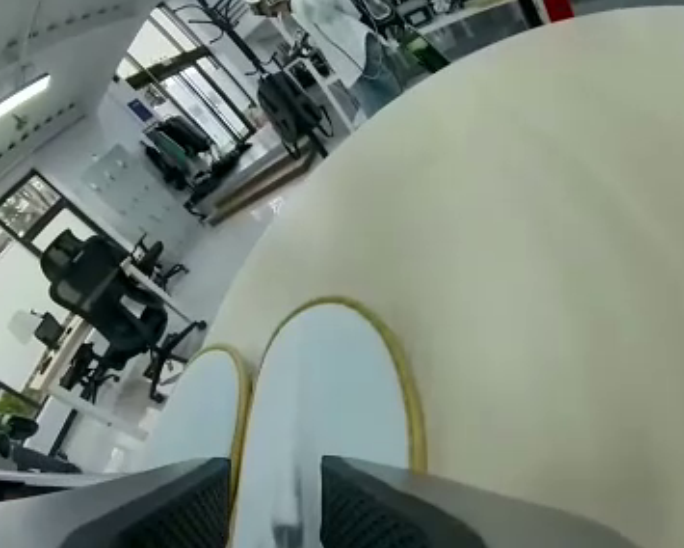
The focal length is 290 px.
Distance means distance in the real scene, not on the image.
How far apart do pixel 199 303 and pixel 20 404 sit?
3.063 m

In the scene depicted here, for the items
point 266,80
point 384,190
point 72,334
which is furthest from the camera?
point 266,80

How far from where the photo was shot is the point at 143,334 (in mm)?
1546

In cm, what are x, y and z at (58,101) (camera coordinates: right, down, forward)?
(-381.2, -270.0, 271.1)

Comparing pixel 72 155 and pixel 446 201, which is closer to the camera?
pixel 446 201

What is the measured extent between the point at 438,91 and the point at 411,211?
0.971ft

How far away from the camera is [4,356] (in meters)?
2.099

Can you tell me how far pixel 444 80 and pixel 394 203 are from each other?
326 millimetres

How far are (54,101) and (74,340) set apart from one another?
4014mm

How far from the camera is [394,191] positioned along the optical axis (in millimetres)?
312

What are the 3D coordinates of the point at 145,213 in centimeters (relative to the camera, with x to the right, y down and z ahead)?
(-287.9, -100.2, 374.8)

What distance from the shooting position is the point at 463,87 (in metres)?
0.403

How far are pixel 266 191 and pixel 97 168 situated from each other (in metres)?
2.517

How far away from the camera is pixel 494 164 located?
26.0cm

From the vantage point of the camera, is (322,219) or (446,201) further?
(322,219)

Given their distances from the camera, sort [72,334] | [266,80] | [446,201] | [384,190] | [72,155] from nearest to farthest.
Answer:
[446,201]
[384,190]
[72,334]
[266,80]
[72,155]

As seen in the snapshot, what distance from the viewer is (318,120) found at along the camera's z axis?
2.023 meters

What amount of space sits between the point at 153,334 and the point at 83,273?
600 mm

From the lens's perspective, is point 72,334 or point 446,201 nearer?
point 446,201

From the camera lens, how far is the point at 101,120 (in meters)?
3.718

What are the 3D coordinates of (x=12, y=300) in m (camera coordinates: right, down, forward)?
(-4.289, 0.186, 2.354)

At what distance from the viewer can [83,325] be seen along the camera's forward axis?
1295 millimetres

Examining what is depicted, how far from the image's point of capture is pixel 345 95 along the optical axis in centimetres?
321.1
